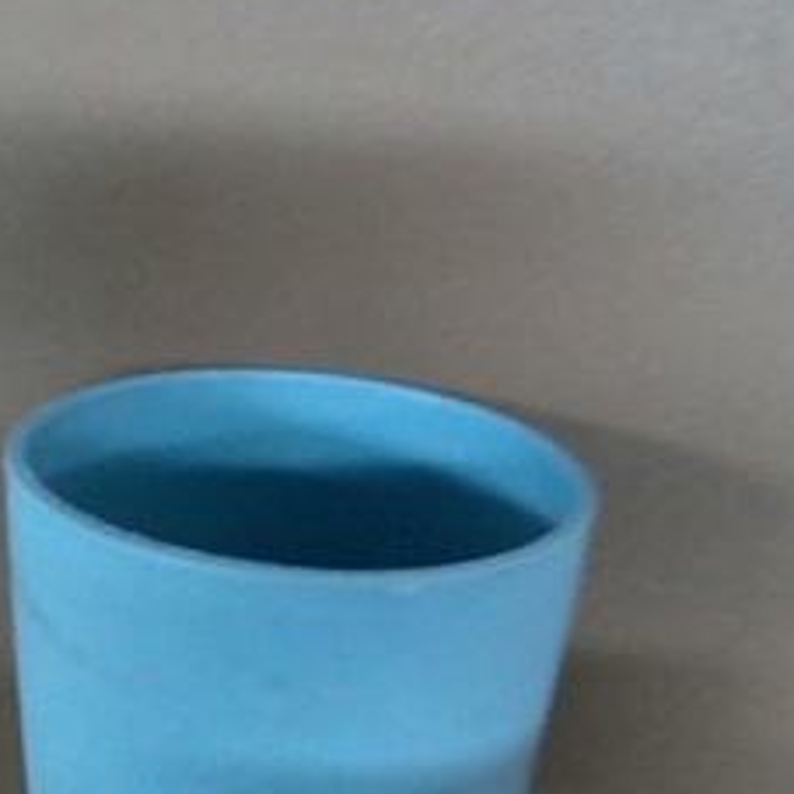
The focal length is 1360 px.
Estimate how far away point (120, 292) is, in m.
0.216
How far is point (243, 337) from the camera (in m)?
0.216
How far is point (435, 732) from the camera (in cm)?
17.2
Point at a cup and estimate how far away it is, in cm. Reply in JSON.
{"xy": [295, 582], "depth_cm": 15.9}
